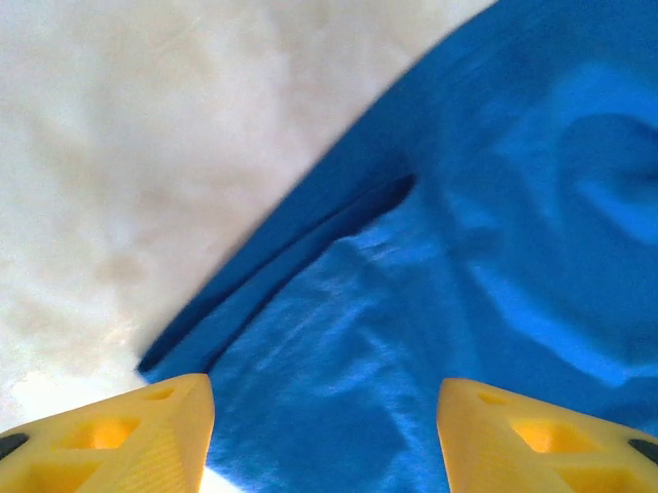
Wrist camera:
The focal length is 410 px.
How far away from the viewer does point (280, 277) sit, in mm?
Answer:
145 mm
I'm trying to figure out if point (642, 444) or point (65, 303) is closer to the camera. Which?
Answer:
point (642, 444)
depth from camera for point (556, 283)
Give it in mm.
Answer:
211 mm
What depth does the camera see point (138, 88) at, in mm?
Answer:
120 mm
How much farther than point (24, 438) is point (410, 210) from the camera, in mm?
Answer:
86 mm
